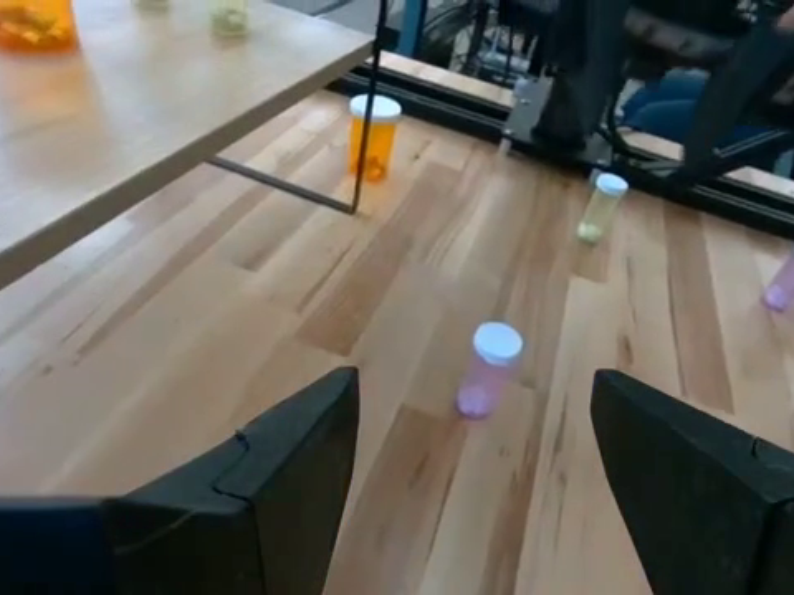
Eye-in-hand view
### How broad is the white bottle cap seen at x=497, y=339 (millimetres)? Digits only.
26

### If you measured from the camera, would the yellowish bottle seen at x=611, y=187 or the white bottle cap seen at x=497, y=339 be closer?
white bottle cap

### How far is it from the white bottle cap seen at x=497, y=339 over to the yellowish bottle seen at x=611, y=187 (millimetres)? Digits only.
238

